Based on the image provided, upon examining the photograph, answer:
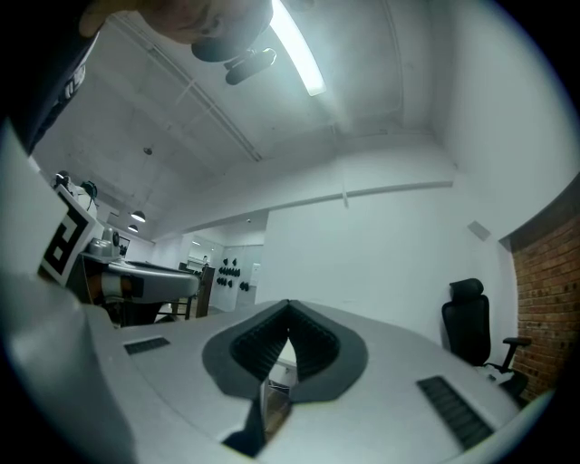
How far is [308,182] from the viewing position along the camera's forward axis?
1.598 metres

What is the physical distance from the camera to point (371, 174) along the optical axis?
1273 mm

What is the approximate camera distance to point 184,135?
1904 mm

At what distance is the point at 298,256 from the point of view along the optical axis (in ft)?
4.430

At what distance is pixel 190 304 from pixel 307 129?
10.323ft

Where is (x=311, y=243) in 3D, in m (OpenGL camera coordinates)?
(0.190, -0.103, -1.345)

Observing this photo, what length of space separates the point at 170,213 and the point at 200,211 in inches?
101.09

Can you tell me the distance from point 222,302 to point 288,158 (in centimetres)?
417.7

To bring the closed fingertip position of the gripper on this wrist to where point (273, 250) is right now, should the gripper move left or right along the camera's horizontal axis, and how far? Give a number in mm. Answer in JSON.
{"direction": "left", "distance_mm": 205}

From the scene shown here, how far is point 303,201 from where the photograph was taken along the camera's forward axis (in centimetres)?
153.4

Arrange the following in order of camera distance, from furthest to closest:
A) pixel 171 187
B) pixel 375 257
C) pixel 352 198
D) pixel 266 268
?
pixel 171 187 > pixel 266 268 > pixel 352 198 > pixel 375 257

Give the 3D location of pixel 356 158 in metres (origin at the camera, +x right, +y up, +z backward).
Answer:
(0.768, 0.895, -1.424)

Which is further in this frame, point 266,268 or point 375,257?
point 266,268

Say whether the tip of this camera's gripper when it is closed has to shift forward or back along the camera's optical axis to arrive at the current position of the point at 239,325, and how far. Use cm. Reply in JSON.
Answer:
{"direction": "back", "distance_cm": 4.1}

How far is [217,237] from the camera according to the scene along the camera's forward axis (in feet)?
13.259

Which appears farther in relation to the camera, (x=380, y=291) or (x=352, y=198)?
(x=352, y=198)

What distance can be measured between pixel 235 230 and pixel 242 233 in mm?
372

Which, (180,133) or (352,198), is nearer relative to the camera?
(352,198)

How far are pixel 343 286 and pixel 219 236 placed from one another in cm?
413.6

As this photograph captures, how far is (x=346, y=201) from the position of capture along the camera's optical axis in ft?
4.382

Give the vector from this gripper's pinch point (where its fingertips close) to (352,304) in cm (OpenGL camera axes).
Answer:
(49.9, -53.2, -89.2)

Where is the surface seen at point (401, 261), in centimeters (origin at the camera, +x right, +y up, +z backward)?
(90.9, -23.6, -94.2)

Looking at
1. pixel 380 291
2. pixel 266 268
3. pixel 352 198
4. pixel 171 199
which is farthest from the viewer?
pixel 171 199

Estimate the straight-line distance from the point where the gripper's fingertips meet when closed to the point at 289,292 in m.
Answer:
1.256

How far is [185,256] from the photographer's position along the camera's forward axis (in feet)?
10.486

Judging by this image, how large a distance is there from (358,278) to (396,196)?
0.890 metres

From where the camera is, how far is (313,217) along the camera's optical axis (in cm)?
144.3
